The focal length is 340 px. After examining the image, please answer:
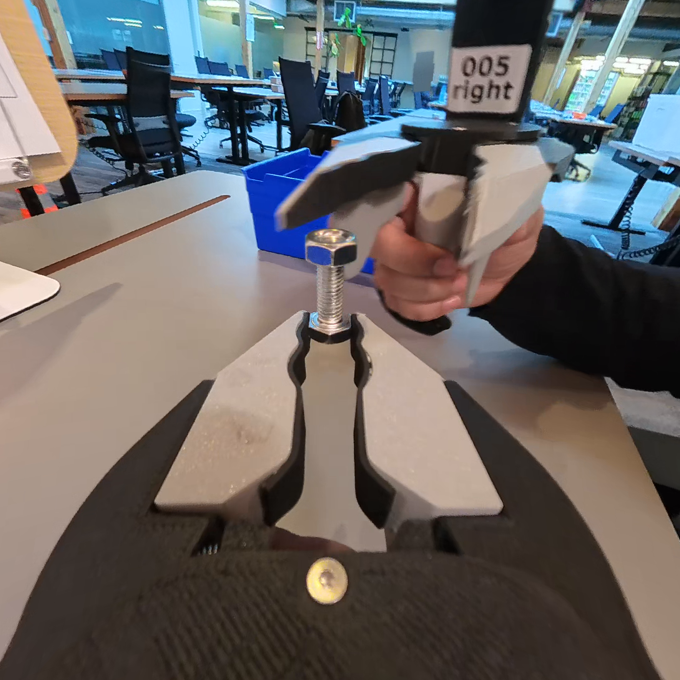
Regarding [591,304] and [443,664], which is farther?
[591,304]

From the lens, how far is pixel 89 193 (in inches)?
112.82

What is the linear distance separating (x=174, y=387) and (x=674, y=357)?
41.4 cm

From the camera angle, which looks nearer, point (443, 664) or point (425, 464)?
point (443, 664)

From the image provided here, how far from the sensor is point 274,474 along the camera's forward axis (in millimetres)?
69

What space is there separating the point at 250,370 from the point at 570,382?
31.9 centimetres

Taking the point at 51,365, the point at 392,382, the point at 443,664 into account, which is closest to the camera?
the point at 443,664

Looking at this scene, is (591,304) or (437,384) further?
(591,304)

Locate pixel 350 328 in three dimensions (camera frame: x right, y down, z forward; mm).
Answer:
(4, -4, 127)

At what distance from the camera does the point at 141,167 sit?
2.757 metres

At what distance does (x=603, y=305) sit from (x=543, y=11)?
0.679ft

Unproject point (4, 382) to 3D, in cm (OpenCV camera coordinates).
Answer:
(-25.1, 3.3, 24.3)

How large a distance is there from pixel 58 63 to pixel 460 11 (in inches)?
249.58

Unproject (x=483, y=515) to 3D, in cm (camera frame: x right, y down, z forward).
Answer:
(2.7, 3.3, 6.3)

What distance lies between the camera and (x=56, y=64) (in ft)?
13.886

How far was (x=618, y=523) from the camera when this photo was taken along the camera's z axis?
0.206 m

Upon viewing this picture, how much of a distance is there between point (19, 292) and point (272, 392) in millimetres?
393

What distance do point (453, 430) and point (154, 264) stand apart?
43.2 cm

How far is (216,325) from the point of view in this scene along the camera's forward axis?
1.067 ft

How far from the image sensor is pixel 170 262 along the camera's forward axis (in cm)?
42.0

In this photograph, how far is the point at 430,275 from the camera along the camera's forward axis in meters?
0.201

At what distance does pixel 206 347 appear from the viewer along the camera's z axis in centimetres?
29.8

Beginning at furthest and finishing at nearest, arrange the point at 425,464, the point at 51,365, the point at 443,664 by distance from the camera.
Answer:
the point at 51,365
the point at 425,464
the point at 443,664
